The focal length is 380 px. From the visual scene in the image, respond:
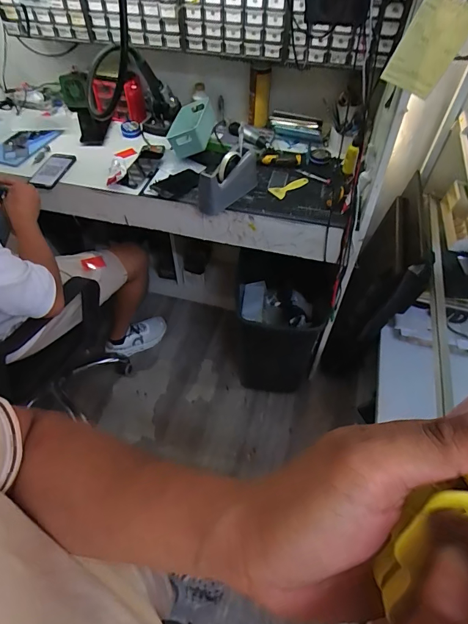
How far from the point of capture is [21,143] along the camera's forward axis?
108.0cm

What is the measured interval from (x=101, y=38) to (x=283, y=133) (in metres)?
0.57

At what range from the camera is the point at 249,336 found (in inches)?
62.10

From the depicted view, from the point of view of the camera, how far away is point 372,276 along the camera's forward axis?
3.982ft

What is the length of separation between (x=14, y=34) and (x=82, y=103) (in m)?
0.25

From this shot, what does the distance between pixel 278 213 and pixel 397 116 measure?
13.27 inches

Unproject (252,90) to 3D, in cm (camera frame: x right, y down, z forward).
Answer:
(5.6, -67.3, 114.6)

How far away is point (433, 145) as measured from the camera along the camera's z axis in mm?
1151

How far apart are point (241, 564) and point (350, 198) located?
92.7 centimetres

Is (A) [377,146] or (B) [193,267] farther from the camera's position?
(B) [193,267]

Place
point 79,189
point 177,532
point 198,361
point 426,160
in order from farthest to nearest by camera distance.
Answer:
point 198,361, point 426,160, point 79,189, point 177,532

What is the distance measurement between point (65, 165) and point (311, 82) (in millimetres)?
725

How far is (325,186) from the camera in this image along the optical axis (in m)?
1.02

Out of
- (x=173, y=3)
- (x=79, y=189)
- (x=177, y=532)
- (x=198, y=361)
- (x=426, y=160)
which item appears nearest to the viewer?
(x=177, y=532)

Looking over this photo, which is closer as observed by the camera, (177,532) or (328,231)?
(177,532)

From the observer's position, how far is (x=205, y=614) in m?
1.08

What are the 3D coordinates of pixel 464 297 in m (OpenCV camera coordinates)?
(0.736, -0.046, 1.211)

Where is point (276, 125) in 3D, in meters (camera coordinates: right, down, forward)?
(0.132, -0.581, 1.177)

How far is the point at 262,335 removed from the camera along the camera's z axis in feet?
5.11

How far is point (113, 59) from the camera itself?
3.745 feet

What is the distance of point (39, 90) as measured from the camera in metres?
1.19

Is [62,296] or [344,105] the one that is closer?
[62,296]

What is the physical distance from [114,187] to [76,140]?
26.6 cm
